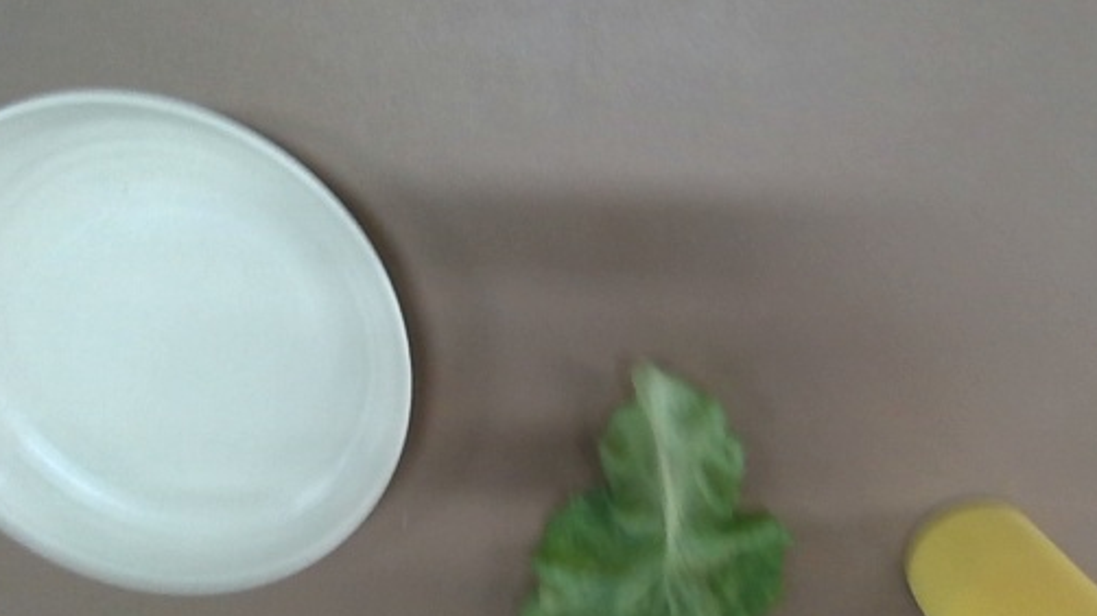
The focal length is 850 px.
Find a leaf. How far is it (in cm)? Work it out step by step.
Position in the image: (658, 575)
Opposite edges: (569, 500), (774, 602)
Apparent span = √((774 − 569)² + (602 − 500)²) = 229 px
Real span ≈ 10.9 cm
Depth = focal length × real span ÷ apparent span = 850 × 10.9 ÷ 229 = 40.5 cm
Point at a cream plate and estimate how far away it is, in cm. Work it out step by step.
Position in the image: (178, 372)
Opposite edges: (173, 101), (173, 590)
Apparent span = 590 − 101 = 489 px
Real span ≈ 20.1 cm
Depth = focal length × real span ÷ apparent span = 850 × 20.1 ÷ 489 = 34.9 cm
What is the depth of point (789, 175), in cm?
34.0
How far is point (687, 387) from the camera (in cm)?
36.9
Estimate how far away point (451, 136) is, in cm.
32.9
